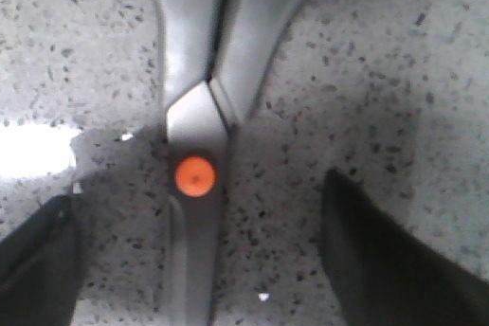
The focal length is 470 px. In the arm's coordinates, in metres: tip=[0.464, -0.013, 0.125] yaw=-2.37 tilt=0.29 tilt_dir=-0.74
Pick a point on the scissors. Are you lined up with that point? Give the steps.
Scissors: pixel (226, 14)
Going straight down, the gripper lands at: (206, 221)
Gap right in the picture ≈ 0.006 m
Gap up in the picture ≈ 0.052 m
Picture right, in the arm's axes = (cos(yaw), sin(yaw)) = (cos(-2.37), sin(-2.37)) = (-0.717, -0.697)
Picture up, in the arm's axes = (-sin(yaw), cos(yaw)) = (0.697, -0.717)
Move = gap right × picture right + gap up × picture up = 0.006 × (-0.717, -0.697) + 0.052 × (0.697, -0.717) = (0.032, -0.041) m
Goal = tip + move = (0.464, -0.013) + (0.032, -0.041) = (0.496, -0.054) m
Distance to move = √(0.032² + (-0.041)²) = 0.052 m
Lined up (within 0.02 m)? 0.052 ≥ 0.02, so no
